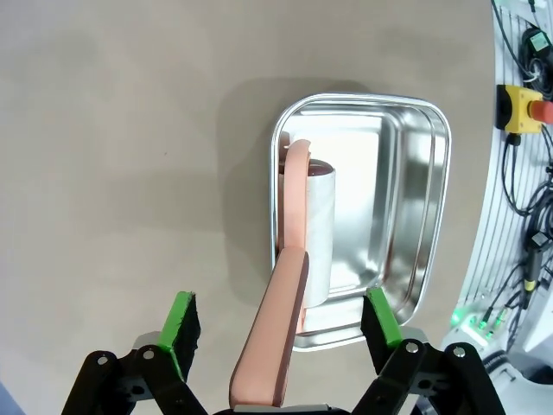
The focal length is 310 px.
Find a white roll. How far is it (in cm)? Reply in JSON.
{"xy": [321, 175], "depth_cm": 18.9}
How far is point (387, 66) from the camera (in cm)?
21.9
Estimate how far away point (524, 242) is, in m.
0.560
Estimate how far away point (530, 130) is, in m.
0.389
